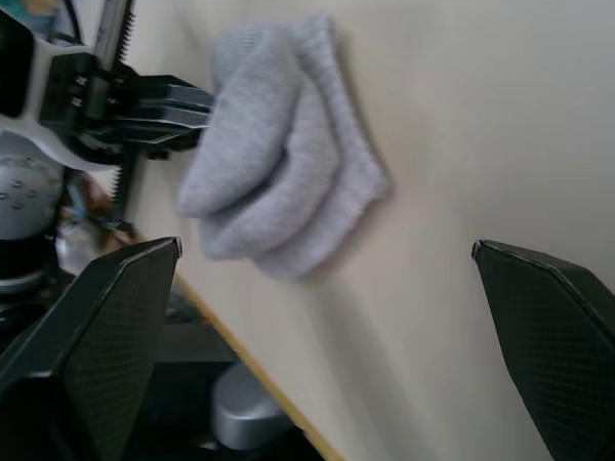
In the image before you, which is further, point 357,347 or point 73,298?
point 357,347

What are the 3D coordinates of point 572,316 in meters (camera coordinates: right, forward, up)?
(0.044, 0.066, -0.014)

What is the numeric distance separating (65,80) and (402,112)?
153mm

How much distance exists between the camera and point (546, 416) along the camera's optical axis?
7.4cm

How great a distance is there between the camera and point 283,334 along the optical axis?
0.18 meters

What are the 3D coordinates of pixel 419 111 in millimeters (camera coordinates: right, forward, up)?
(34, 122, 36)

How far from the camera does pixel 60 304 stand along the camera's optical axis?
63 mm

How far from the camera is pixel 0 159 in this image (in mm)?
243

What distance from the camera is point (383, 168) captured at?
0.13 m

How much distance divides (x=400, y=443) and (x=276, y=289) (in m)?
0.08

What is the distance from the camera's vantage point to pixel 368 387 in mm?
143

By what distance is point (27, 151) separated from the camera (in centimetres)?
25.0

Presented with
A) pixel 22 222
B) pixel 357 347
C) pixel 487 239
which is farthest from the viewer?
pixel 22 222

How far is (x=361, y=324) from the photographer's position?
0.14m

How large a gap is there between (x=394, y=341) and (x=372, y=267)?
0.083 feet

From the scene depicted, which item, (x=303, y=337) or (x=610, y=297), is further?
(x=303, y=337)

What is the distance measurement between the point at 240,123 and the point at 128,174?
11.0 centimetres

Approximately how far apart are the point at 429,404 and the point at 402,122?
87 millimetres

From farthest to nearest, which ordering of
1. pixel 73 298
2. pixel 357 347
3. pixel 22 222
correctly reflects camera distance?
pixel 22 222 > pixel 357 347 > pixel 73 298

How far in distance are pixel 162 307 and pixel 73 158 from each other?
0.16 metres

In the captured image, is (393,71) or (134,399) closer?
(134,399)

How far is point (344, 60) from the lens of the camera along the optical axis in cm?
14.6

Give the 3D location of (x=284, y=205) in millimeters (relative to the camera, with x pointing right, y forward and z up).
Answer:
(-8, 132, 8)
